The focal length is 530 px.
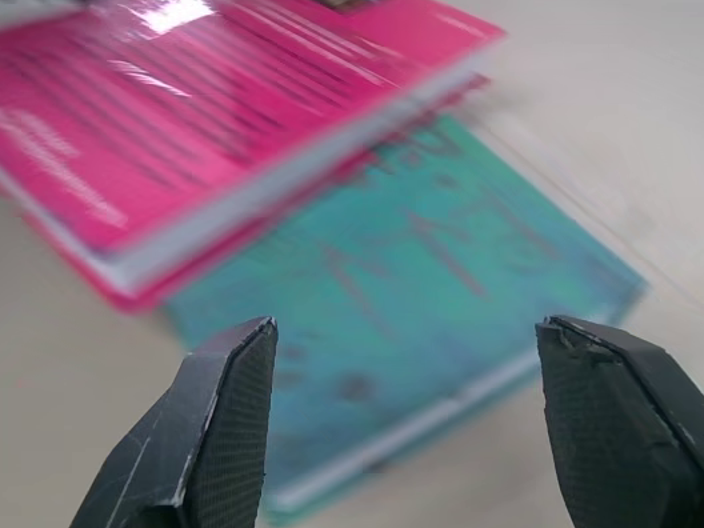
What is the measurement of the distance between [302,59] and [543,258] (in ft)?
0.477

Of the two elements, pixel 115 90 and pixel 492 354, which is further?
pixel 115 90

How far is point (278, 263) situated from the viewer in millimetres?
203

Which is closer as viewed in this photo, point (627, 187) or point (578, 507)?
point (578, 507)

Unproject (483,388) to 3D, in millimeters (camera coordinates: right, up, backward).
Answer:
(43, -40, -169)

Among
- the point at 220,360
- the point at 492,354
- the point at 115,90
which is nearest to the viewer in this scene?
the point at 220,360

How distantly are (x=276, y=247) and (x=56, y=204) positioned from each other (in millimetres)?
79

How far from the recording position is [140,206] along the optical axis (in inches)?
7.38

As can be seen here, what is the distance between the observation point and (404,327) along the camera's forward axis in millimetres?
187

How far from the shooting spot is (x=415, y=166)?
0.811 ft

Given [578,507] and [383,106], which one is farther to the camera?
[383,106]

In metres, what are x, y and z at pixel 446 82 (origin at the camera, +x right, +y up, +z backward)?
(0.048, 0.092, -0.270)

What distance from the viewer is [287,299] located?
19.3 cm

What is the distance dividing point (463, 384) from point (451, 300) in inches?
1.43

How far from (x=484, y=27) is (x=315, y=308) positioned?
7.43 inches

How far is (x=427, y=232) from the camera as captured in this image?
0.721 feet

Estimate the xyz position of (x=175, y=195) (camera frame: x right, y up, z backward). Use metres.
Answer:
(-0.064, 0.025, -0.192)

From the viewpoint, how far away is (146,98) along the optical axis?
228 millimetres

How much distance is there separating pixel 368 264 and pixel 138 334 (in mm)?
98

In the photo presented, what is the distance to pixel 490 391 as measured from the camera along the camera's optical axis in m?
0.169

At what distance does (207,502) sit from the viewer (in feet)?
0.201

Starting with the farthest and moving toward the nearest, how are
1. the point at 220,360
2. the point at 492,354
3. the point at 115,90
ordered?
the point at 115,90
the point at 492,354
the point at 220,360
